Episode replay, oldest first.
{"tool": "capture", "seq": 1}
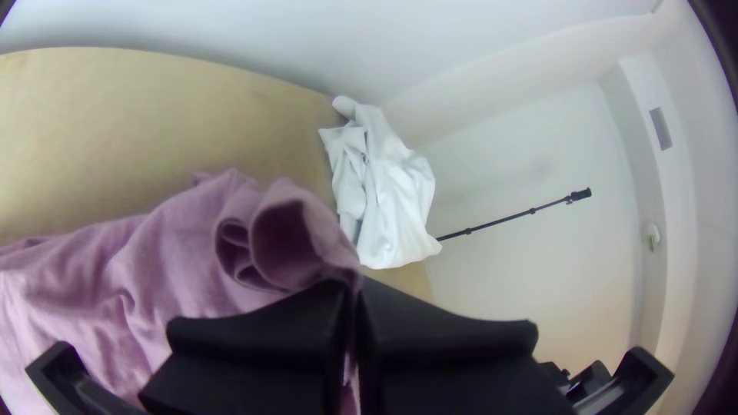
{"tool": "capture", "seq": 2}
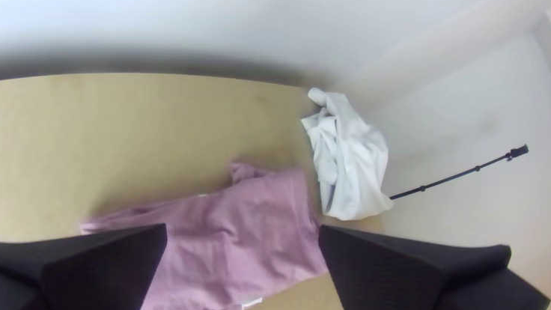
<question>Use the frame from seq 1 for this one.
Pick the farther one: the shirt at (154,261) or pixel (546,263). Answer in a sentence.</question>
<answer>Comparing the shirt at (154,261) with pixel (546,263), the object at greater depth is pixel (546,263).</answer>
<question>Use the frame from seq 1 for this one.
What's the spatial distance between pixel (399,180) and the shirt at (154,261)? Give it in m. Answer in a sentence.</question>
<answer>Measured in 3D, the distance from pixel (399,180) to the shirt at (154,261) is 0.35 metres.</answer>
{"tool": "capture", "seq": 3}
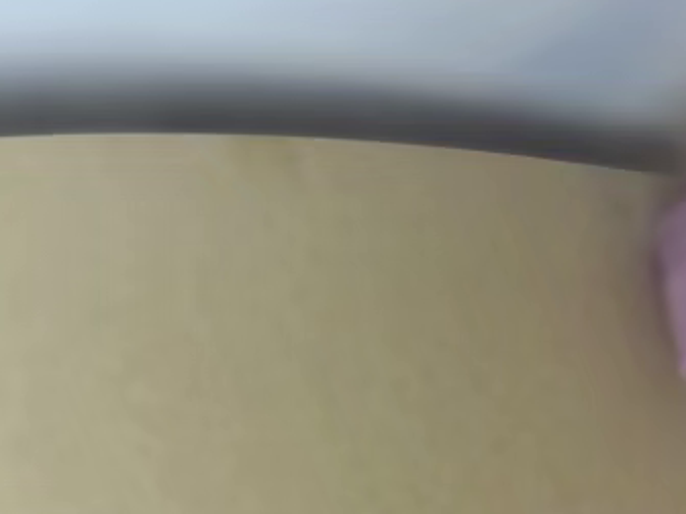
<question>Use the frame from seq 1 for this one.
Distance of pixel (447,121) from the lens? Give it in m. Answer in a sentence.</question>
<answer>Pixel (447,121) appears at a camera distance of 1.26 metres.</answer>
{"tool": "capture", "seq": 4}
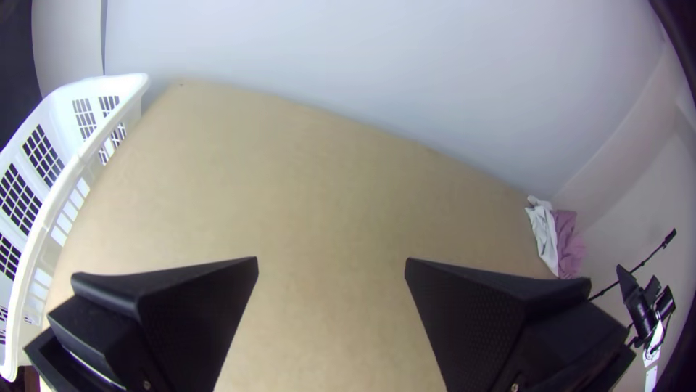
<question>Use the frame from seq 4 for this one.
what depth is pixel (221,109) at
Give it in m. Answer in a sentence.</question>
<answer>Pixel (221,109) appears at a camera distance of 0.39 metres.</answer>
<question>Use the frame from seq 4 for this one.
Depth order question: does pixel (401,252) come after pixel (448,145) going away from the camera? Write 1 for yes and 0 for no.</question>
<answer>0</answer>
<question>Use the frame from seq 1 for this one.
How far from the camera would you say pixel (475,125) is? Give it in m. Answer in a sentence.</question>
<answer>From the look of it, pixel (475,125) is 1.49 metres from the camera.</answer>
